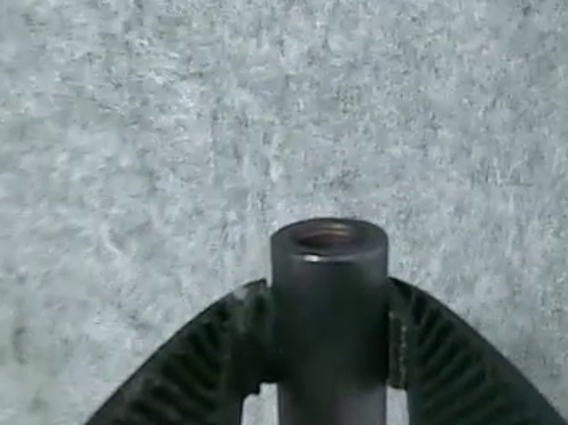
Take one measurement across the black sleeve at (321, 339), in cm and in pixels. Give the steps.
Actual span ≈ 2.0 cm
Endpoints: (273, 339), (387, 339)
Span in pixels = 387 − 273 = 114 px
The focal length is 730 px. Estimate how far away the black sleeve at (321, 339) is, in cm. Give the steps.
Depth = focal length × actual span / span in pixels = 730 × 2.0 / 114 = 12.8 cm
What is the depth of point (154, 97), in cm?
20.8
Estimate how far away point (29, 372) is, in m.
0.222
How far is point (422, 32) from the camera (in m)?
0.213
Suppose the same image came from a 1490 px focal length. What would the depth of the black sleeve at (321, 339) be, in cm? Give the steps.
Depth = focal length × actual span / span in pixels = 1490 × 2.0 / 114 = 26.1 cm
